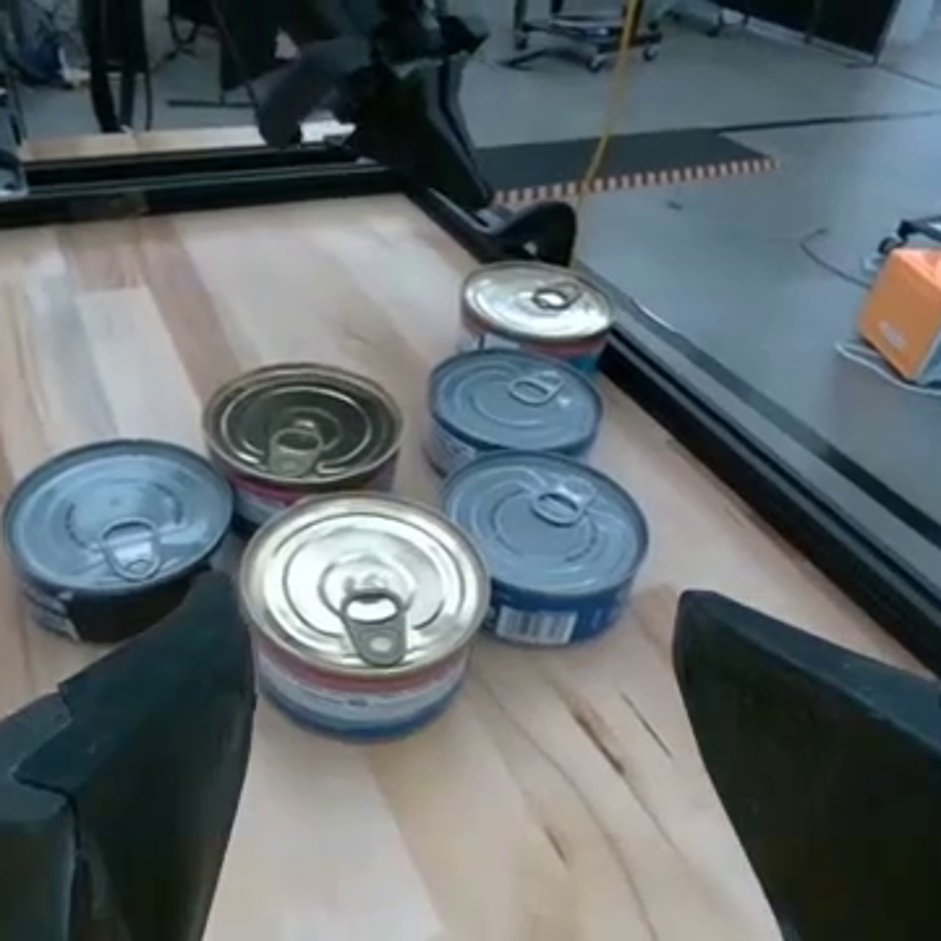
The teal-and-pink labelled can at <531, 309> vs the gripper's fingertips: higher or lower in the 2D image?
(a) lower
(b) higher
b
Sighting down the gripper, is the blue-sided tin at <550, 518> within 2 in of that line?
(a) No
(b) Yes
a
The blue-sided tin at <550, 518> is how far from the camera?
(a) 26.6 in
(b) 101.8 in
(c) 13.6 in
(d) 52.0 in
c
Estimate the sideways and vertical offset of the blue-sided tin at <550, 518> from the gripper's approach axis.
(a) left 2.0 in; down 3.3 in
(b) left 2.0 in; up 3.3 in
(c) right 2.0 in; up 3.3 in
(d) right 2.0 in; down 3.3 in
d
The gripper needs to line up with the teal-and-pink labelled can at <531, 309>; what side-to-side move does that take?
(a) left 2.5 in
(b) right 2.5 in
b
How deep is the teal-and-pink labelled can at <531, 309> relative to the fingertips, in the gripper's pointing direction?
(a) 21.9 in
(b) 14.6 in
b
